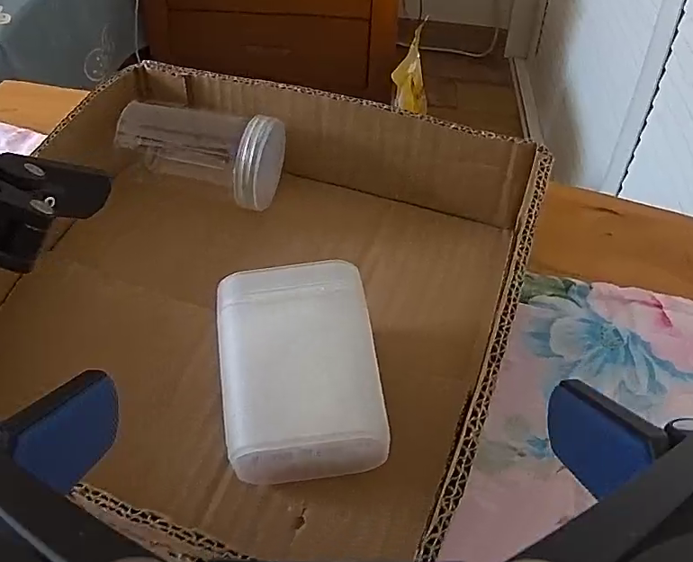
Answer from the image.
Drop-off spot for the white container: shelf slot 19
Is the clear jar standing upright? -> No, it's on its side.
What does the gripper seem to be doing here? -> Picking up or placing containers
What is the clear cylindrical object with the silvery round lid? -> It is a clear jar lying on its side.
Where along the depth axis is the point at x=644, y=509, counting from the camera? I need it in cm. Answer in a sentence. -> The depth is 6.9 centimeters.
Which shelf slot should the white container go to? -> Slot 19
